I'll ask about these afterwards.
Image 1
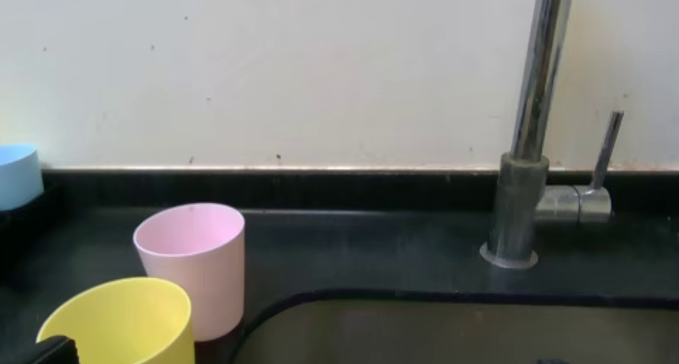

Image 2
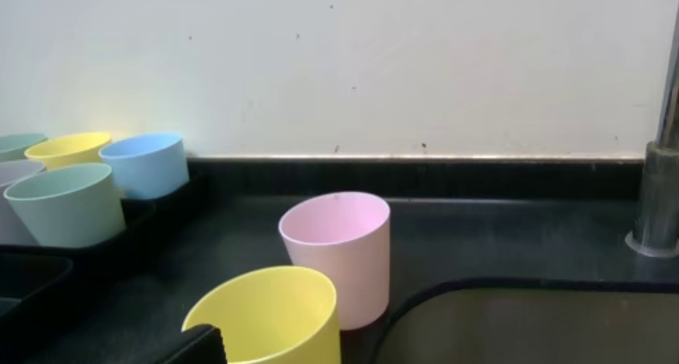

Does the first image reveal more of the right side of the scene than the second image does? yes
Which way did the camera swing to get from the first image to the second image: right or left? left
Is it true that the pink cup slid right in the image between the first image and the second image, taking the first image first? yes
